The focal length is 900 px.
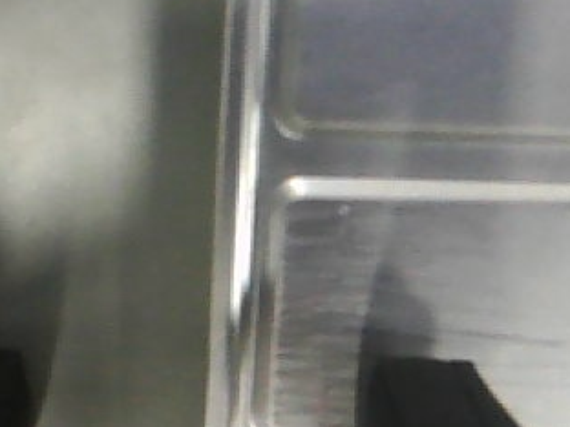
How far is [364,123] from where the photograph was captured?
0.123 m

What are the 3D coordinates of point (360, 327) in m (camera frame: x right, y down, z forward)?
(0.011, 0.016, 0.131)

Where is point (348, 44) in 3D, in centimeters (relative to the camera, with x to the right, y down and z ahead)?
(0.8, -2.2, 12.1)

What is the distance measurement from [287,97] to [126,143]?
23 millimetres

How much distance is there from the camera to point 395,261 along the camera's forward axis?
12.9 centimetres

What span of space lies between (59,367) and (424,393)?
0.052 meters

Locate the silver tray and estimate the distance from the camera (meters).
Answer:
(530, 300), 0.135 meters

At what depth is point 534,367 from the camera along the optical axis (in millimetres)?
138

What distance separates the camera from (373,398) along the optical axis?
0.119 meters

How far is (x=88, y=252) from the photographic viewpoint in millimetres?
126

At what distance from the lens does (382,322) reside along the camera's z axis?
131 mm

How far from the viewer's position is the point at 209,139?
125mm

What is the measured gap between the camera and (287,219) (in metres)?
0.125
